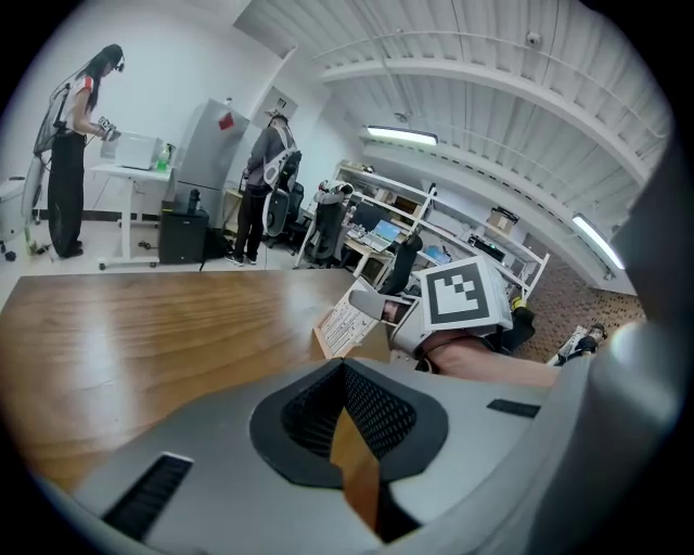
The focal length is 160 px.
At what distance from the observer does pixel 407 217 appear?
8.299 ft

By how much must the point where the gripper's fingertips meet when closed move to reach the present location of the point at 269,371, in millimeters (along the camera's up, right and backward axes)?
(-92, -118, -99)

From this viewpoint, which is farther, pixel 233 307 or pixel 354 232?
pixel 354 232

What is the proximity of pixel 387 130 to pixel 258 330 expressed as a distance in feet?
10.011

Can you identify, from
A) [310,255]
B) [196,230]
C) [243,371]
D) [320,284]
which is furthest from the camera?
[310,255]

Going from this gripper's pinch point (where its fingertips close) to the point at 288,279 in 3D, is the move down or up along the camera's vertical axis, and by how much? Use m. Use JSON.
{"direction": "up", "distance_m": 0.036}

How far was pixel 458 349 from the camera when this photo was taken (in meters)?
0.125

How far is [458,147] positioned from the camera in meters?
2.044

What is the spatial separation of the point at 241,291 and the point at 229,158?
76.00 inches

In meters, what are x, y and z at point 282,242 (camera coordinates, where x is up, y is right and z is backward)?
(0.581, -1.138, -2.906)

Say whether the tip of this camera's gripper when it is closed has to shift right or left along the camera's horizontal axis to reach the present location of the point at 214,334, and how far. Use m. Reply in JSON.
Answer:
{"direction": "left", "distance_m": 0.212}

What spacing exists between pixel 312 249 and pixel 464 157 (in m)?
2.915

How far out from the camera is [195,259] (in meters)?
1.262

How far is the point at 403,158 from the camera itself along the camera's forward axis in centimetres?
302.8

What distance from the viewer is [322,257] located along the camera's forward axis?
5.726 feet

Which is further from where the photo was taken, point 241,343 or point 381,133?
point 381,133

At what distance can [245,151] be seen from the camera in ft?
5.386

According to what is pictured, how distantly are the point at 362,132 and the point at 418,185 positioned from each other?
1.835 m

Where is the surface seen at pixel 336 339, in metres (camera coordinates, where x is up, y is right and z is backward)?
(-0.119, -0.013, -0.279)

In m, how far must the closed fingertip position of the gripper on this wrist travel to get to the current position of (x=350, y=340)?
0.158

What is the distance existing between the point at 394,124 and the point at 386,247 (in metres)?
2.536

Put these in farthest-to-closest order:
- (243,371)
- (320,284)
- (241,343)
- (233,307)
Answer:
(320,284), (233,307), (241,343), (243,371)

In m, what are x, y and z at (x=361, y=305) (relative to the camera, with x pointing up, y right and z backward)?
(-0.046, 0.026, -0.235)

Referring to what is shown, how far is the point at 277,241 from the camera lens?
2754mm

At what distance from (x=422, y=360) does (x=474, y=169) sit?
3.765 m

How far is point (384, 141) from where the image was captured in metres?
3.170

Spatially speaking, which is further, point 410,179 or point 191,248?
point 410,179
